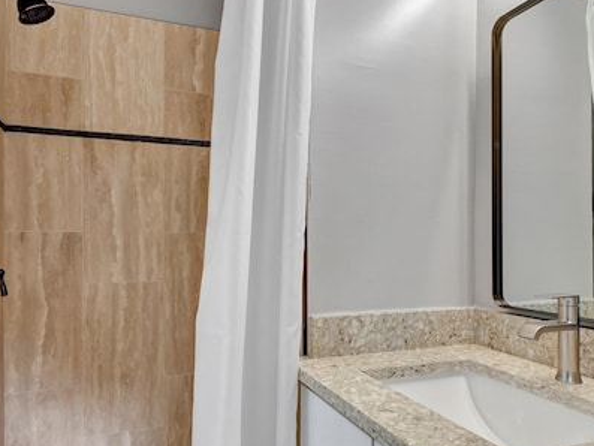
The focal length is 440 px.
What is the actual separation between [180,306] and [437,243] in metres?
0.89

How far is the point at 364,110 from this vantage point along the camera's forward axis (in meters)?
1.29

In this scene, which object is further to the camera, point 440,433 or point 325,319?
point 325,319

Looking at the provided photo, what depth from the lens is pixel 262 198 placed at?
47.8 inches

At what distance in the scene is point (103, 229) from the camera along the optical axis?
4.74 ft

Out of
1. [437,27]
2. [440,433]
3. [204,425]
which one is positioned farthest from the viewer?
[437,27]

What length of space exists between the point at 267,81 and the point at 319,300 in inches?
24.7

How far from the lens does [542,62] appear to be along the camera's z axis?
1227mm

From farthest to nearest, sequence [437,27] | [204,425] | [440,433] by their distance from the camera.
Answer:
1. [437,27]
2. [204,425]
3. [440,433]

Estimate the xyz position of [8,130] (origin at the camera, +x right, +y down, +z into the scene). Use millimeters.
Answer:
(-891, -283, 1351)

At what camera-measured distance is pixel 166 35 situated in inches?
60.4

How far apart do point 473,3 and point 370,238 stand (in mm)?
854

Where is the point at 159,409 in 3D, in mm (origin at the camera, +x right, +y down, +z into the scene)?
(-473, 641, 1492)

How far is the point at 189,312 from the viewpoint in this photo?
1534 millimetres

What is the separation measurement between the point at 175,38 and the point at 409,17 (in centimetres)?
80

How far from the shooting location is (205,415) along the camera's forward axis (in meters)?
1.12

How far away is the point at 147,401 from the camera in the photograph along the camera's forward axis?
1.48m

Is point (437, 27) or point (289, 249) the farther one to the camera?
point (437, 27)

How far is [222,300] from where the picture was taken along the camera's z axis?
1.12 meters

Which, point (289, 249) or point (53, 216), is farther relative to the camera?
point (53, 216)

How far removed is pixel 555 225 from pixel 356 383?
2.32ft

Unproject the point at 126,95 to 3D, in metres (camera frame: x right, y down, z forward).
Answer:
(-0.58, -0.43, 1.48)

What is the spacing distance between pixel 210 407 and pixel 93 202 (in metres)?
0.77
